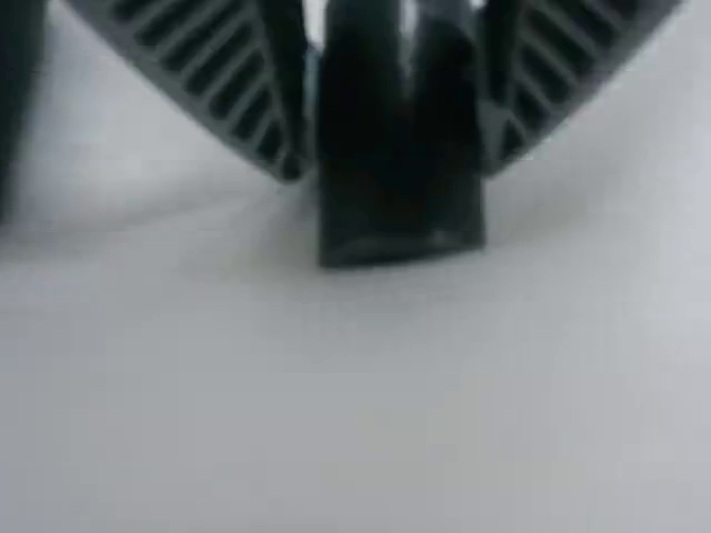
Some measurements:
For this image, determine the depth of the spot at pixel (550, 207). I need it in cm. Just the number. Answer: 11.0
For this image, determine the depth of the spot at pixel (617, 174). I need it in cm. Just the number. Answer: 10.6
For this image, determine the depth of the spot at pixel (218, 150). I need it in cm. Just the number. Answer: 11.7
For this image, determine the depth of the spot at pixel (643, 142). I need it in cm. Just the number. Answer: 10.4
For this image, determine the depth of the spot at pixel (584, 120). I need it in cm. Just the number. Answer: 10.4
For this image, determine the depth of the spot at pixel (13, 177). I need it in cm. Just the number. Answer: 12.7
